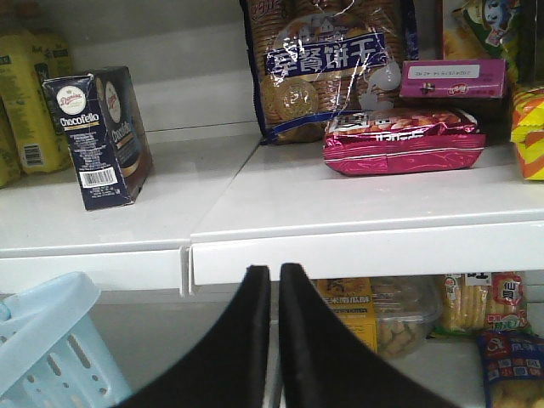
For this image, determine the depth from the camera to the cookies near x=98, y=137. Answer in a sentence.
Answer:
From the viewpoint of this photo, the cookies near x=98, y=137 is 36.9 cm away.
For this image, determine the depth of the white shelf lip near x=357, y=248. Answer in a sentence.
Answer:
From the viewpoint of this photo, the white shelf lip near x=357, y=248 is 26.7 cm away.
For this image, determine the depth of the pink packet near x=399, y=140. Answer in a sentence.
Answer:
From the viewpoint of this photo, the pink packet near x=399, y=140 is 33.7 cm away.
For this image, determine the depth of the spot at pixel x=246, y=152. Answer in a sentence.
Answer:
From the viewpoint of this photo, the spot at pixel x=246, y=152 is 52.7 cm away.
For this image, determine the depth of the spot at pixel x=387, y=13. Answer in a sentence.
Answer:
From the viewpoint of this photo, the spot at pixel x=387, y=13 is 47.6 cm away.
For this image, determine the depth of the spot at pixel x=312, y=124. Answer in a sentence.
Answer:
From the viewpoint of this photo, the spot at pixel x=312, y=124 is 50.4 cm away.
